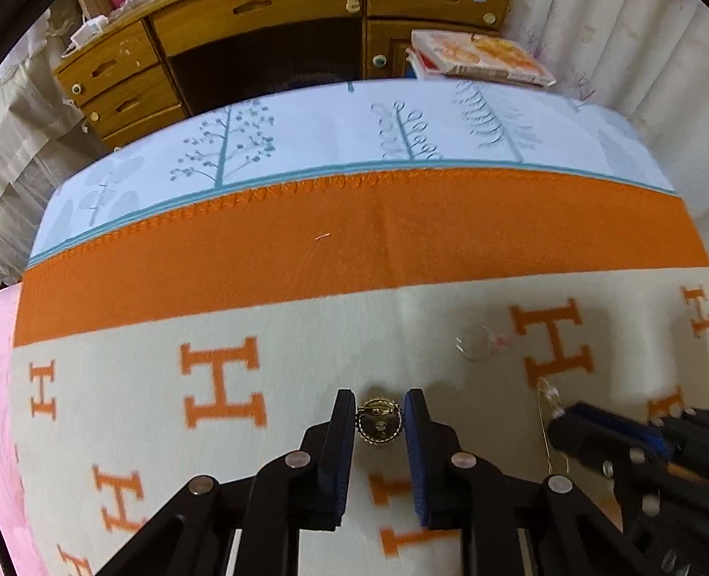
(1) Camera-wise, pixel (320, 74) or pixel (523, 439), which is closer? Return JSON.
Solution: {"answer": "pixel (523, 439)"}
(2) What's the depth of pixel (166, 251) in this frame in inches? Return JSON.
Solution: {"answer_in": 6.8}
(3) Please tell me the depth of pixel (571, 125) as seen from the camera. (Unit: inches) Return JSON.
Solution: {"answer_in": 8.4}
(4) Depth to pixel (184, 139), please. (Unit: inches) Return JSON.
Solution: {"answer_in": 8.5}
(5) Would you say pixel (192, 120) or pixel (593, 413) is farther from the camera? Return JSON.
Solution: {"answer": "pixel (192, 120)"}
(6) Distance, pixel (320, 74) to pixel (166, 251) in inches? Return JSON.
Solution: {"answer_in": 35.3}
